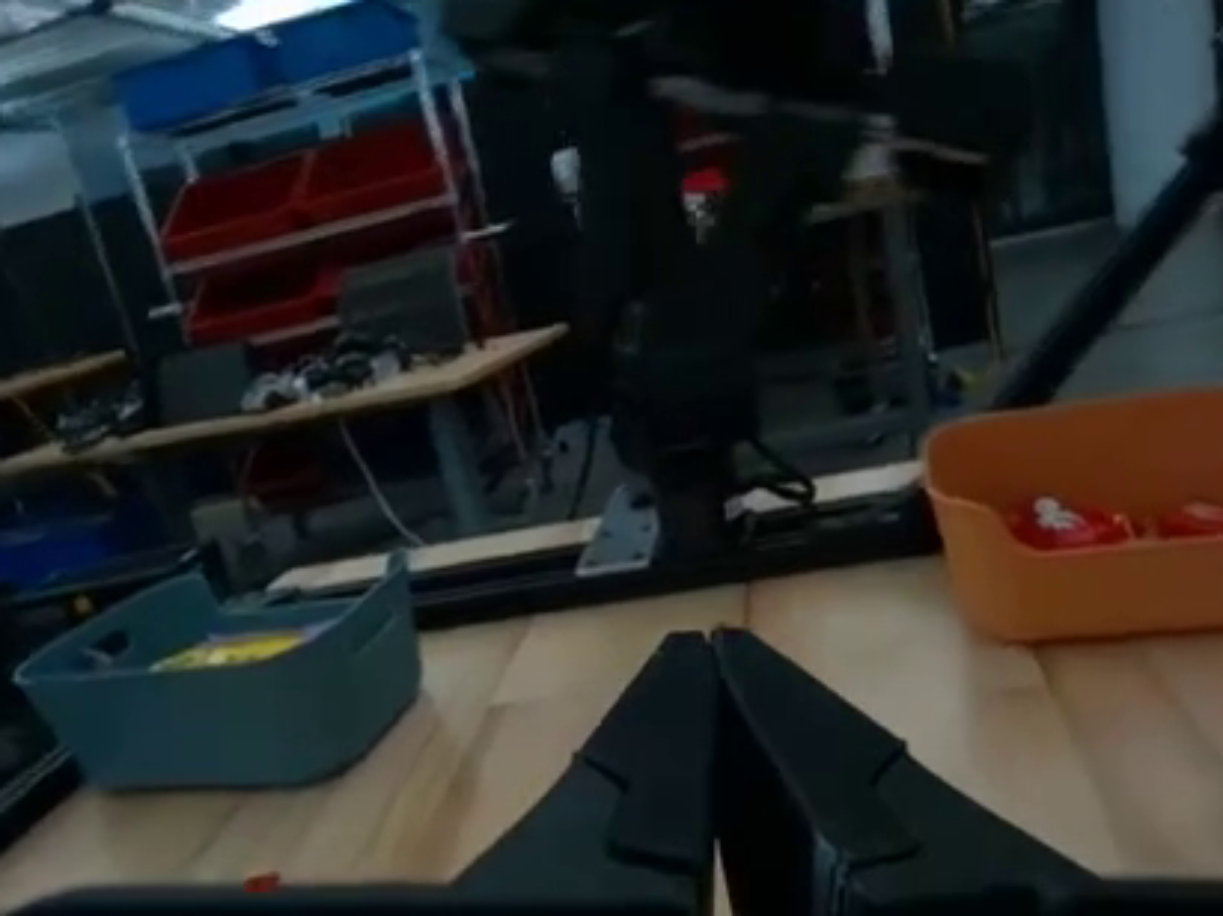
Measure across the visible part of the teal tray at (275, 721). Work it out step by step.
Actual size ~ 20.4 cm
Opposite edges: (29, 697), (418, 664)
Size in the image = sqrt((418 - 29)**2 + (697 - 664)**2) = 390 px
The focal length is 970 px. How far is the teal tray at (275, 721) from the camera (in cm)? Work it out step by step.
Distance = focal length * actual size / size in the image = 970 * 20.4 / 390 = 50.7 cm
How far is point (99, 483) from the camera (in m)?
3.178
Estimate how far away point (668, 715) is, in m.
0.081
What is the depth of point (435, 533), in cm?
305.3
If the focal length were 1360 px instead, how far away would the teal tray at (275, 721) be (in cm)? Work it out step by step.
Distance = focal length * actual size / size in the image = 1360 * 20.4 / 390 = 71.1 cm
